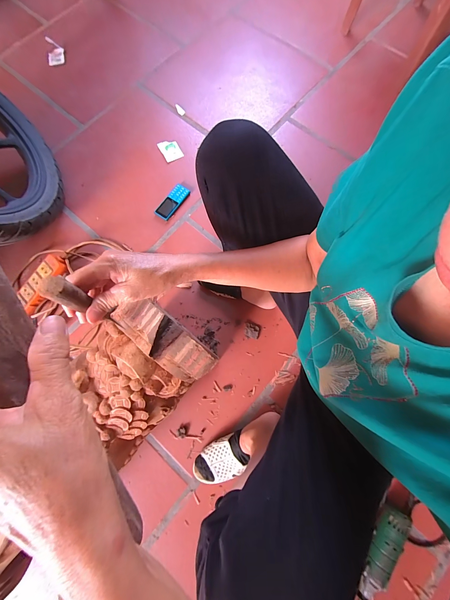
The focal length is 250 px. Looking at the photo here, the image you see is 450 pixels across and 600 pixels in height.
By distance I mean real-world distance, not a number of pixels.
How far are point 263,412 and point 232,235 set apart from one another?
474mm

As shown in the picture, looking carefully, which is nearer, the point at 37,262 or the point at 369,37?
the point at 37,262

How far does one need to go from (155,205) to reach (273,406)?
69.4 cm

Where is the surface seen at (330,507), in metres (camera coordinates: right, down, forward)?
(0.134, 0.264, 0.314)

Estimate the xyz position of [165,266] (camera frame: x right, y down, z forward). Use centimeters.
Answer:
(-7.1, -4.0, 29.3)

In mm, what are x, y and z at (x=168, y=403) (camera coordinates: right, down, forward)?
(-106, 194, 464)

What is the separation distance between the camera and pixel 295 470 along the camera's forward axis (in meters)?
0.349

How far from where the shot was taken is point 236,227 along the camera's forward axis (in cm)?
36.0

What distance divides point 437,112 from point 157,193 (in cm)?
77.4

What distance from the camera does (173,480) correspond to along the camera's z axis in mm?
644

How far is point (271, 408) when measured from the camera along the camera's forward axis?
2.097ft

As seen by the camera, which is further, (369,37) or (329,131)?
(369,37)

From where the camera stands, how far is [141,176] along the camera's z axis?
81.9cm

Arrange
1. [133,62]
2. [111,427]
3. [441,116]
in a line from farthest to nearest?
[133,62], [111,427], [441,116]

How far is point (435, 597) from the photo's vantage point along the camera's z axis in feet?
1.731

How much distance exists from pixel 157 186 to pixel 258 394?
71.5cm

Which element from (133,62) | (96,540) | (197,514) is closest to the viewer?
(96,540)

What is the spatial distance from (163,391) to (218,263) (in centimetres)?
25.3

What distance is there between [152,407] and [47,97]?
113.5 cm

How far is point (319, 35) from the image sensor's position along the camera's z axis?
1000 millimetres

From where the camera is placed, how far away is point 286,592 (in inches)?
8.90

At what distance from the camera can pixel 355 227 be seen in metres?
0.237
